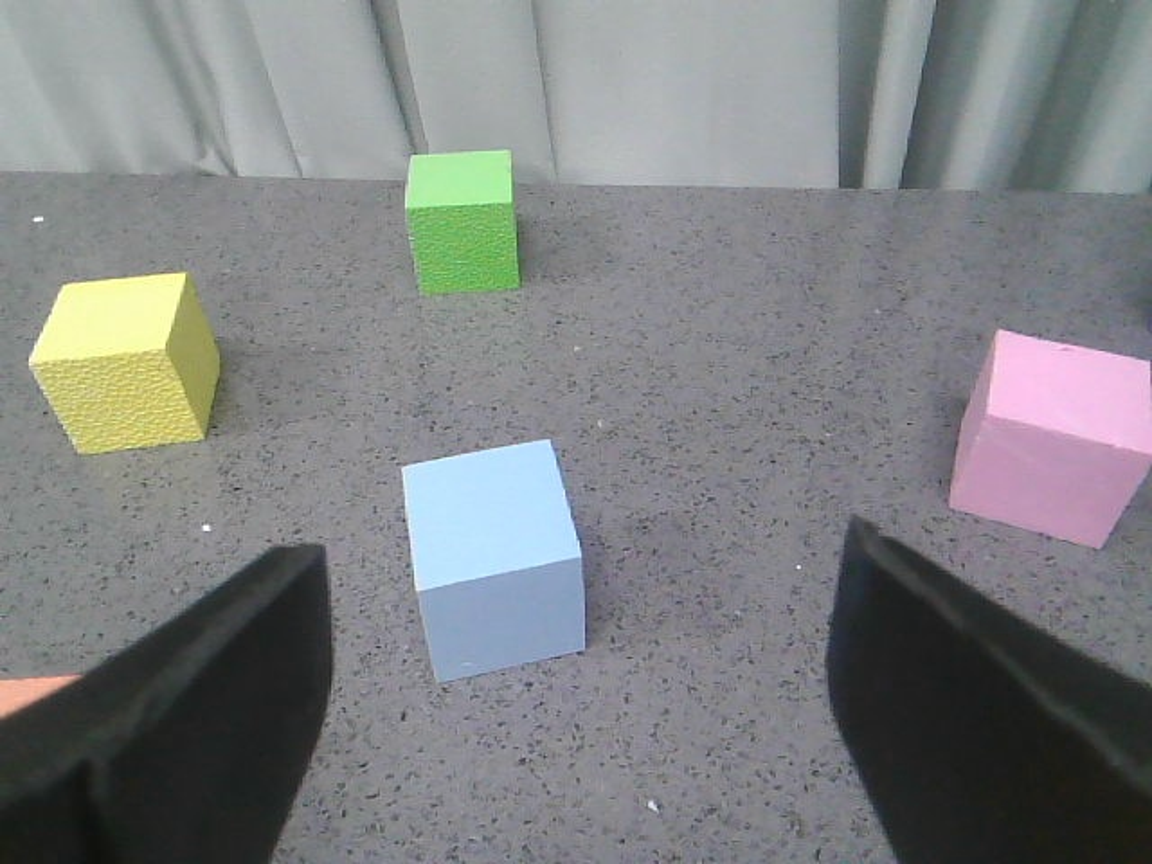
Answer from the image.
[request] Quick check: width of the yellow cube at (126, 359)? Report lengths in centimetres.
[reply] about 8.7 cm
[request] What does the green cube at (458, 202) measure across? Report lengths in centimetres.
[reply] about 6.0 cm
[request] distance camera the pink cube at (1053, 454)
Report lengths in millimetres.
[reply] about 359 mm
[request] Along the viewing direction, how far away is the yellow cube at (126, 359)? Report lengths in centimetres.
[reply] about 40.7 cm
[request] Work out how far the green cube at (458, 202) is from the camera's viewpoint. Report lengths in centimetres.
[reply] about 49.4 cm
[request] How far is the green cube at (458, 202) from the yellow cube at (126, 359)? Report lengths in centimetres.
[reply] about 18.8 cm
